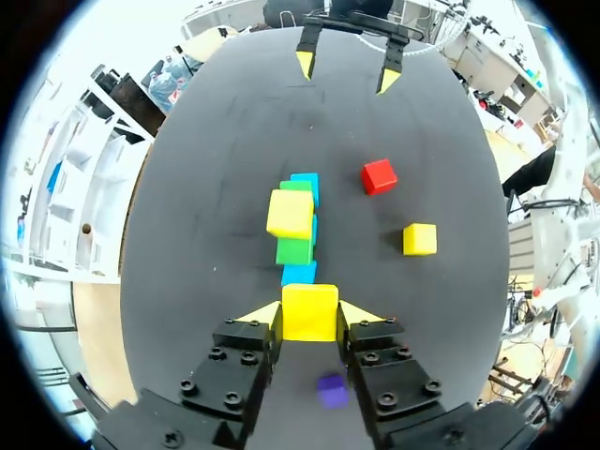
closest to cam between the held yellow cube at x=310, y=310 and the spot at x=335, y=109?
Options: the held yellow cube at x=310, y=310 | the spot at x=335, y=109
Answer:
the held yellow cube at x=310, y=310
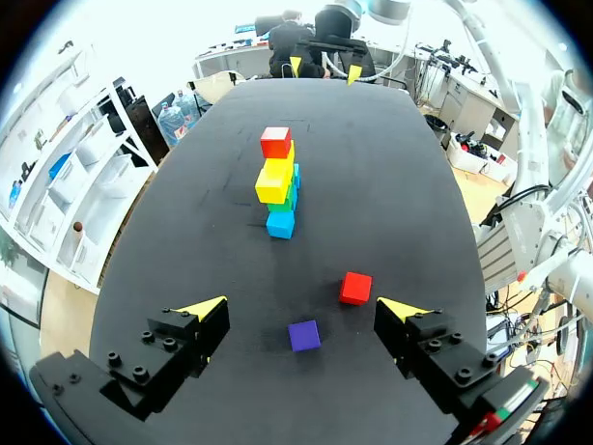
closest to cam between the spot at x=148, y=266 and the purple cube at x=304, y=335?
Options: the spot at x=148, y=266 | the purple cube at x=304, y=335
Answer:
the purple cube at x=304, y=335
